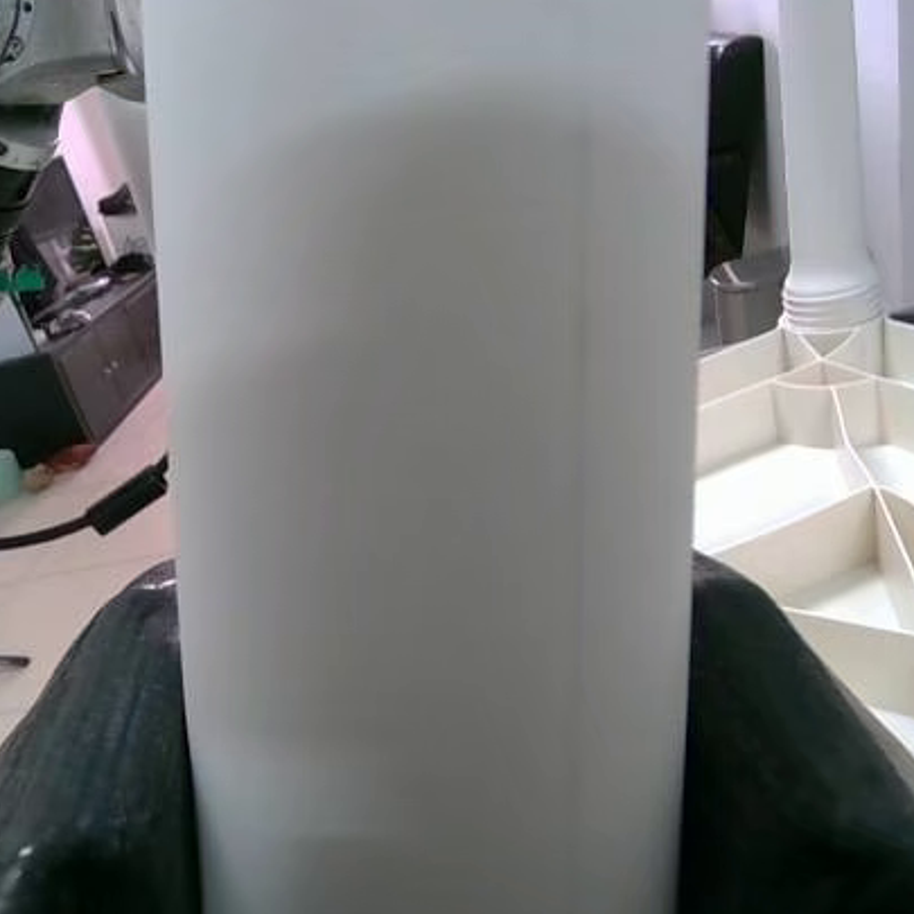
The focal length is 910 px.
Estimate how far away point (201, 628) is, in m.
0.061
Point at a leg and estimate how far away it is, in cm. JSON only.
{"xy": [425, 477], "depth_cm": 5.5}
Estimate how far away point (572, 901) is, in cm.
6.0
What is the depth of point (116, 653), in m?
0.068
